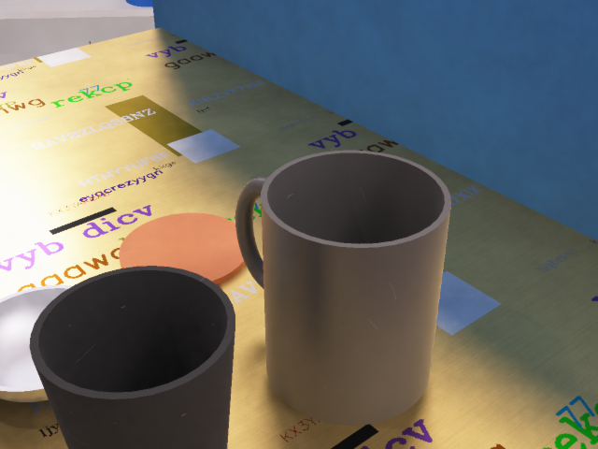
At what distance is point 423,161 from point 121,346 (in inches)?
14.09

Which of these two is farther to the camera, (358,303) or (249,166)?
(249,166)

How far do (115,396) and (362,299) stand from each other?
0.129 meters

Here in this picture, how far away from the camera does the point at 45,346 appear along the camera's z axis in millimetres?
277

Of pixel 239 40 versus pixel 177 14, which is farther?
pixel 177 14

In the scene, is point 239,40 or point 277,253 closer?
point 277,253

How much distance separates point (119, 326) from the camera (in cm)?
31.2

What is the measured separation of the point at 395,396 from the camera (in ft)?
1.243

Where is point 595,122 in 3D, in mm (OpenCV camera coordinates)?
(188, -65, 489)

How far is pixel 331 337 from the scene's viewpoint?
35.4cm

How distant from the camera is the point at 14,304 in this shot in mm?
431

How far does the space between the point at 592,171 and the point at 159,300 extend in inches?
12.62

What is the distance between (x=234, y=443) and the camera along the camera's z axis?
1.224ft

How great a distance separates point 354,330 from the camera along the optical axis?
34.9 cm

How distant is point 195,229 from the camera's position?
52.4cm

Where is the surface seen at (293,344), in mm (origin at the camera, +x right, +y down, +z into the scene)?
(-2, 57, 368)

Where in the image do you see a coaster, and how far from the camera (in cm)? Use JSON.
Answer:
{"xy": [186, 245], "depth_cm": 50.8}

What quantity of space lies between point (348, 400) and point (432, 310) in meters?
0.060
